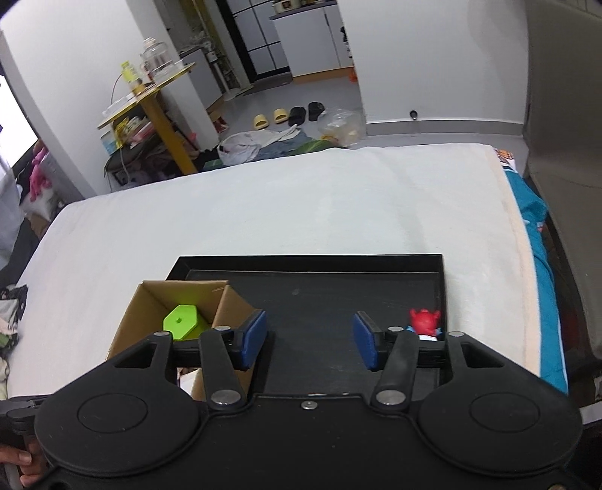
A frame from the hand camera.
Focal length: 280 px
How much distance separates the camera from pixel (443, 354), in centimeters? 8 cm
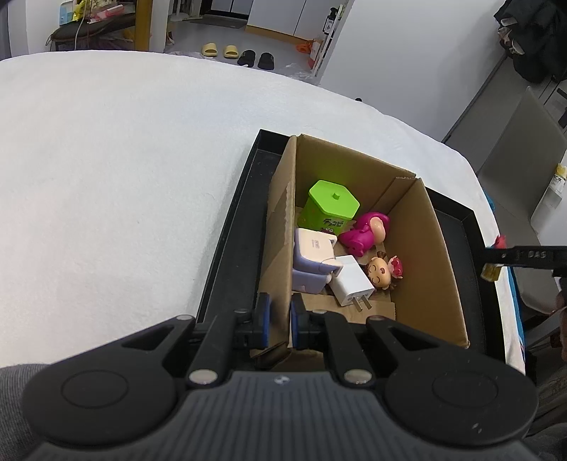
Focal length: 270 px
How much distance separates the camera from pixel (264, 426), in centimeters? 4 cm
